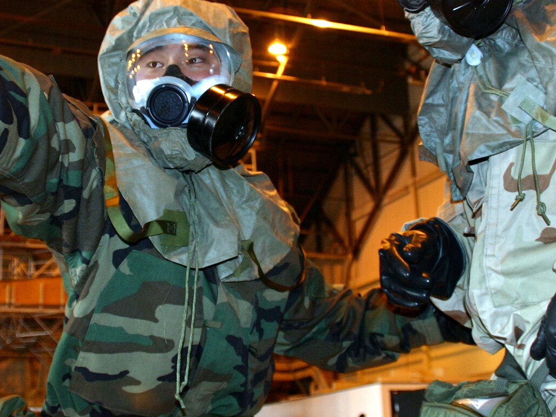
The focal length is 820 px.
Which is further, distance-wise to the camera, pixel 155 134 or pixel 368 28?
pixel 368 28

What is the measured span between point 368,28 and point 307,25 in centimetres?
140

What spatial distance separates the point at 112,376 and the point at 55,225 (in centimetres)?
52

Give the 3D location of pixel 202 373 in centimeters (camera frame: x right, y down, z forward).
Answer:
(-26, 56, 280)

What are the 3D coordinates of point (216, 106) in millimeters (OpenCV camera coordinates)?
(-203, -334, 2674)

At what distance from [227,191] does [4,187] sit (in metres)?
0.86

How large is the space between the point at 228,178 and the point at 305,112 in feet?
53.0

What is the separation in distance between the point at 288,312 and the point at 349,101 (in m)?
12.7

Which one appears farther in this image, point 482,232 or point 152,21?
point 152,21

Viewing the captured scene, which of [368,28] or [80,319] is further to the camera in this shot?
[368,28]

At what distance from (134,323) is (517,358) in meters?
1.27

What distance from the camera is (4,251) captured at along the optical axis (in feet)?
45.5

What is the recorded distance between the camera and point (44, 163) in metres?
2.42

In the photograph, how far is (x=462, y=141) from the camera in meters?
2.17

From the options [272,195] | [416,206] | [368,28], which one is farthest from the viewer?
[416,206]

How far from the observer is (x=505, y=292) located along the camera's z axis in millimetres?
1946

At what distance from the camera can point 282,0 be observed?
46.6 feet

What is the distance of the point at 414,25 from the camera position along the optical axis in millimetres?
2358

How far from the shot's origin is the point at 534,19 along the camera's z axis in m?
2.12

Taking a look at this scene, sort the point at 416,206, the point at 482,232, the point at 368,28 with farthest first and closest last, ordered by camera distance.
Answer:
the point at 416,206 → the point at 368,28 → the point at 482,232

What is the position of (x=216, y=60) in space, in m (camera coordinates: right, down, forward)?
(-0.23, -0.55, 3.02)

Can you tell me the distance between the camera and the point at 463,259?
7.91 feet

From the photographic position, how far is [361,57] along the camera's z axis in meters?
16.5
